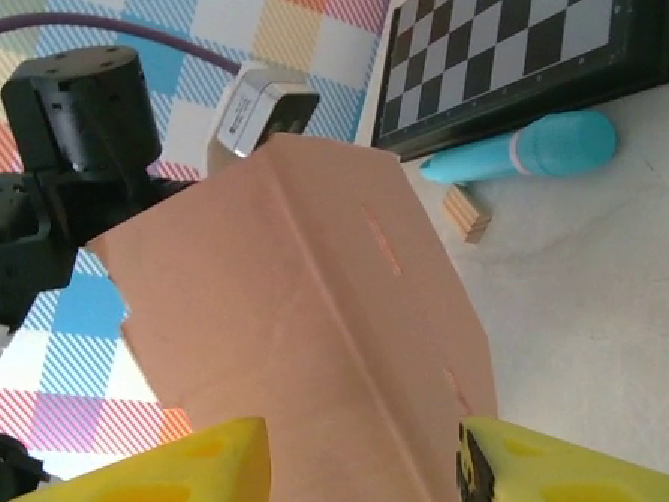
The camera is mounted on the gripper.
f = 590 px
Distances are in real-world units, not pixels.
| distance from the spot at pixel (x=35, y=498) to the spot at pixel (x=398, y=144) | 22.3 inches. |
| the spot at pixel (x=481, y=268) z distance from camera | 19.9 inches. |
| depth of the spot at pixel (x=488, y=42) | 19.0 inches. |
